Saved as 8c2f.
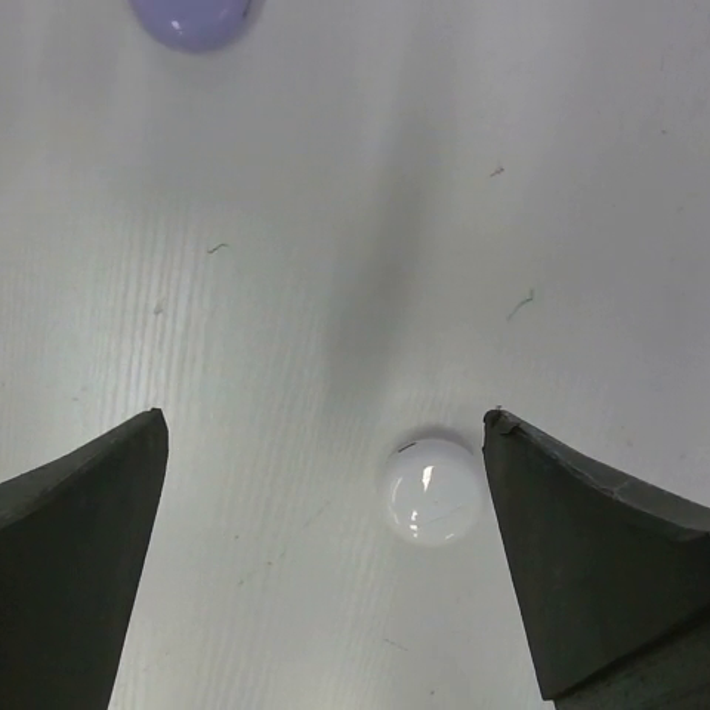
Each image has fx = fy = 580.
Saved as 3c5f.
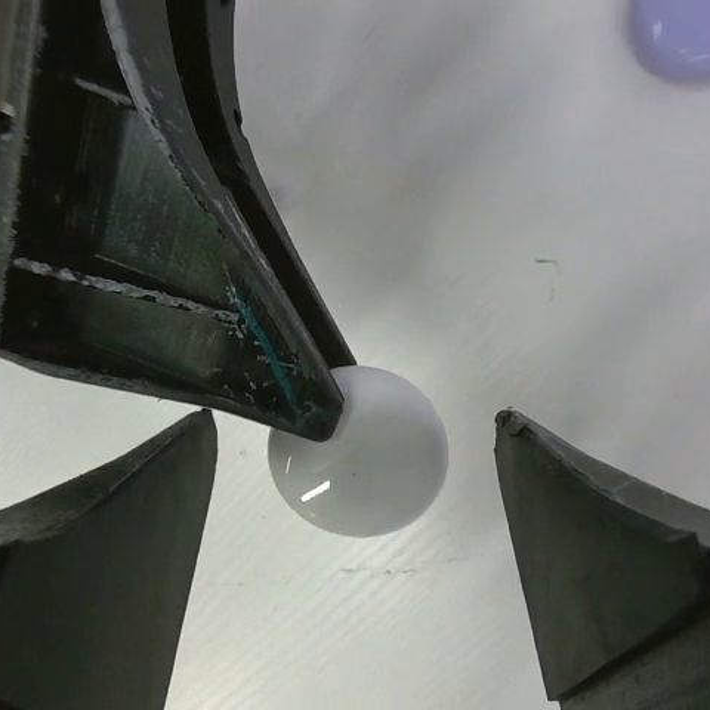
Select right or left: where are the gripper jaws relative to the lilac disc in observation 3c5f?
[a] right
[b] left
b

